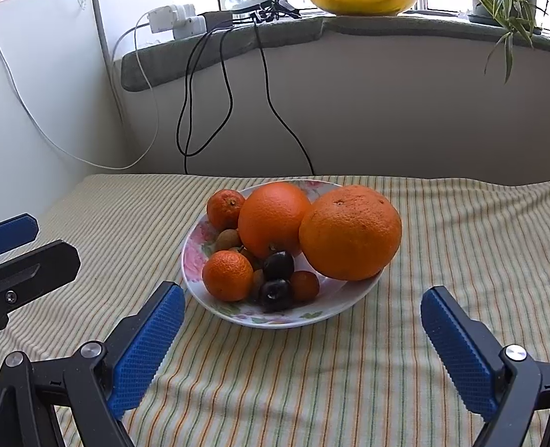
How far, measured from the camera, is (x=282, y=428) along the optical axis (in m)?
0.16

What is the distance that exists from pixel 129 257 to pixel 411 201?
1.059 ft

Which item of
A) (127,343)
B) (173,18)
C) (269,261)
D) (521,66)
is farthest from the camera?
(173,18)

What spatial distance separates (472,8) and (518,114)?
0.22 meters

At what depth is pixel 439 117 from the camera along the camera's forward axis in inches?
16.46

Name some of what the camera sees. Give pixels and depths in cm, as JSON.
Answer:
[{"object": "striped cloth", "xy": [349, 411], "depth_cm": 16.5}, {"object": "floral plate", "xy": [194, 259], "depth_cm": 26.4}]

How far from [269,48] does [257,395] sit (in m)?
0.46

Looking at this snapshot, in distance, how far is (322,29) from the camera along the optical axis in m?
0.38

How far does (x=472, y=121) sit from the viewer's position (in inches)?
15.77

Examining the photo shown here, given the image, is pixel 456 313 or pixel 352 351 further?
pixel 352 351

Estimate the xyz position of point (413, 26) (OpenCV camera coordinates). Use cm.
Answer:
(19.6, -28.5, 34.6)

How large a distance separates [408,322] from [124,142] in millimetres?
670

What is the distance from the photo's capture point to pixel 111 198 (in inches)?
17.15

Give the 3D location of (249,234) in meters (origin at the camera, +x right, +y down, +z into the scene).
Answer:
(-0.021, 0.009, 0.248)

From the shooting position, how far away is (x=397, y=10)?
15.03 inches

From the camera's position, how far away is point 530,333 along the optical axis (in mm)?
166

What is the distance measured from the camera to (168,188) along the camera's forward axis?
42.2cm

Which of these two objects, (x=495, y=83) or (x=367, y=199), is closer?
(x=367, y=199)
